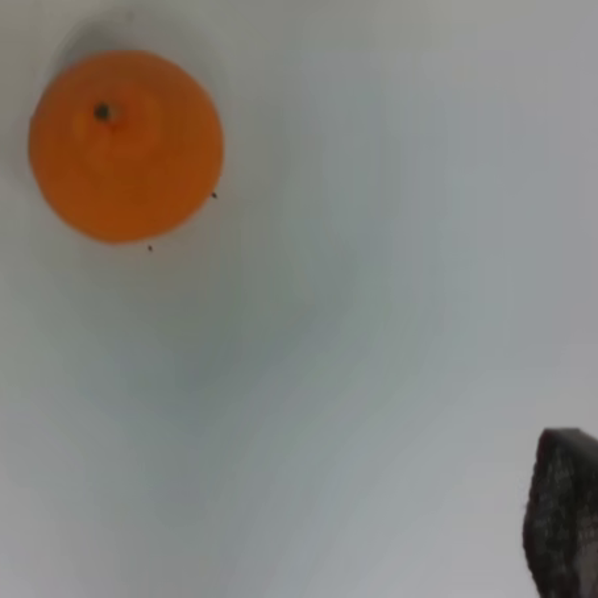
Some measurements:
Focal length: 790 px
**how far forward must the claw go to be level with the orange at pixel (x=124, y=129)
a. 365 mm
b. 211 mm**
b. 211 mm

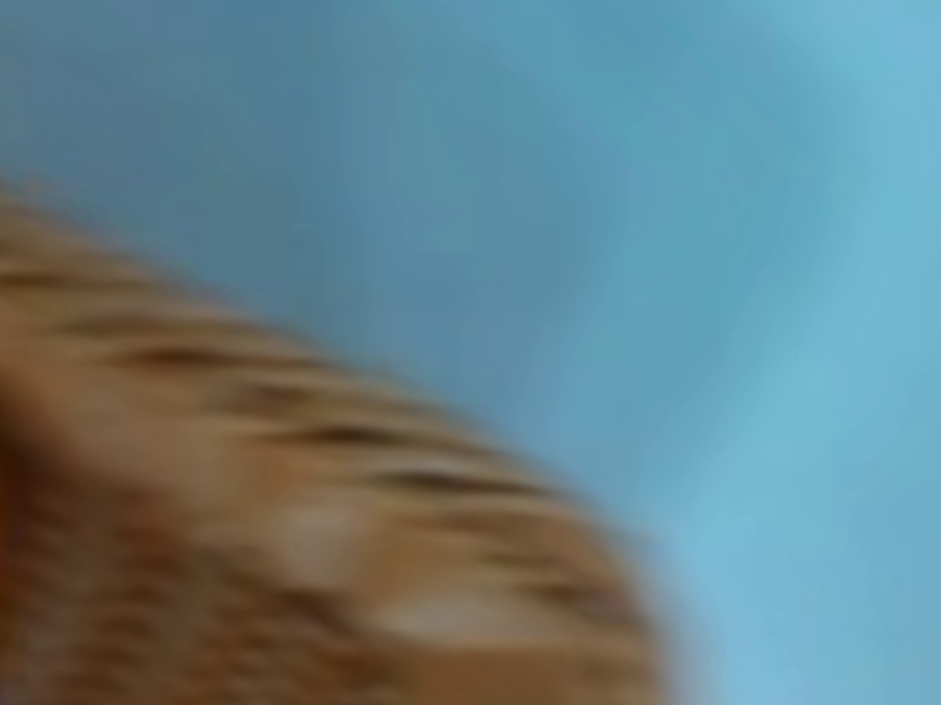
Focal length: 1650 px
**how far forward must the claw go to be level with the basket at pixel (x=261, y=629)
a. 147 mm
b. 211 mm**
a. 147 mm

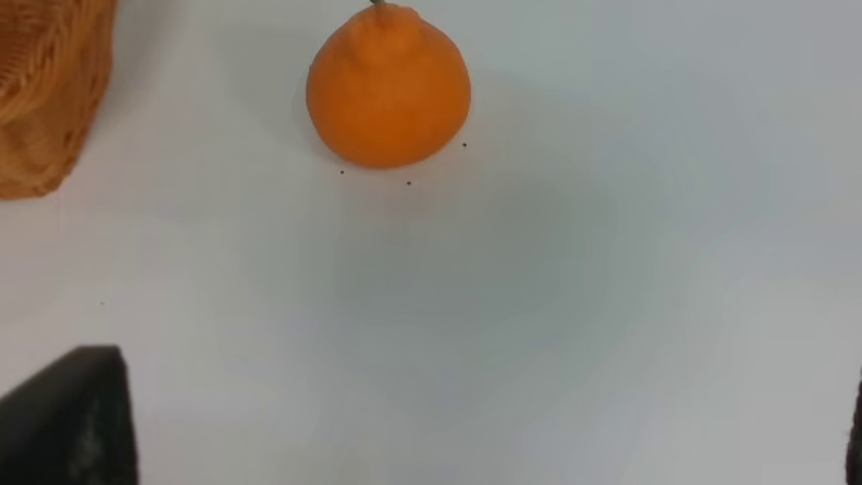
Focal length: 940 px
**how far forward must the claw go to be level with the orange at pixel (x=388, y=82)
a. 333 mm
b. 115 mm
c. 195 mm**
a. 333 mm

